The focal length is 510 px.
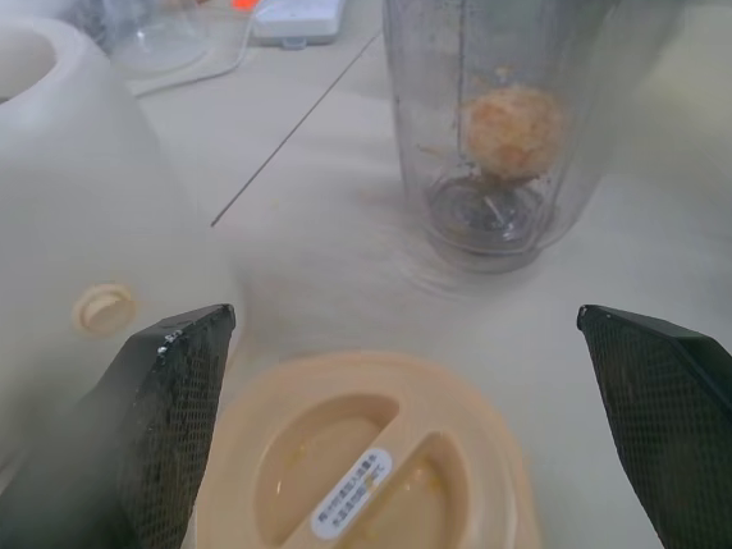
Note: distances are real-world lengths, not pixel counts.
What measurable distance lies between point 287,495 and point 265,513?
0.034 feet

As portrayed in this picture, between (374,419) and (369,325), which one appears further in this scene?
(369,325)

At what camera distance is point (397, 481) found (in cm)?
18.3

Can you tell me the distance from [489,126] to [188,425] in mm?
178

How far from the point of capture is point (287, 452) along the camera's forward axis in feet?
0.644

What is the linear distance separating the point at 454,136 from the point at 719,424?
177 millimetres

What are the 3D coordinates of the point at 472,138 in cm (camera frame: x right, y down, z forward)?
(4.6, -5.8, 21.8)

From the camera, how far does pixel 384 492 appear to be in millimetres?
177

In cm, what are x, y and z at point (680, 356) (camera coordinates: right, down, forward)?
(4.3, 1.1, 7.0)

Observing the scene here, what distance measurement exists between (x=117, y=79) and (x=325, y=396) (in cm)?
14.6

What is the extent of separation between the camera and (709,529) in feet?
0.206

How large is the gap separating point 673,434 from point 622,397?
1.4 centimetres

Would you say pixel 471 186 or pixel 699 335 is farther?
pixel 471 186

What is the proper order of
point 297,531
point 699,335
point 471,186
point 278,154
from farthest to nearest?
point 278,154
point 471,186
point 297,531
point 699,335

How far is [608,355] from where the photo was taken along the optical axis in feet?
0.292

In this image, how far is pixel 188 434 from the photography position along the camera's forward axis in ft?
0.238

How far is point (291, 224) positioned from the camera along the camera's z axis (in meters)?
0.325

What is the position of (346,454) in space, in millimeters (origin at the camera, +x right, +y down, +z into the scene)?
(-8, 70, 195)

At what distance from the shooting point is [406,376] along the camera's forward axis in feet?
0.702

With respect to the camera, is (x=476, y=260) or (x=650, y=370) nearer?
(x=650, y=370)

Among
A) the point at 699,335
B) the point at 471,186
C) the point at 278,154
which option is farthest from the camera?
the point at 278,154

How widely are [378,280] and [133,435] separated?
0.233m

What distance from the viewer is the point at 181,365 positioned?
0.072 meters
